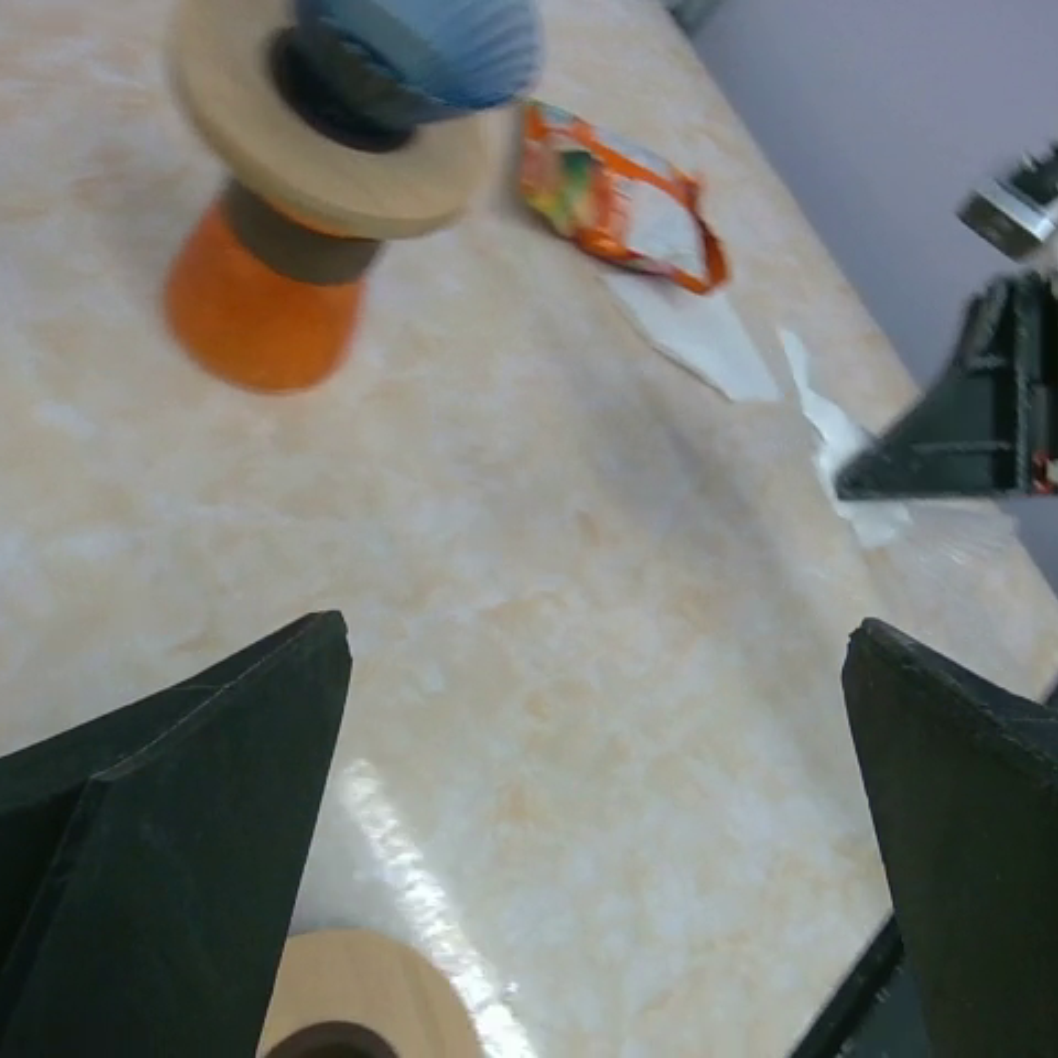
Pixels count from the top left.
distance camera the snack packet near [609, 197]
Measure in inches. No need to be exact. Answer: 23 inches.
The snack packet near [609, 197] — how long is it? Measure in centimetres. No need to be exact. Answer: 15 centimetres.
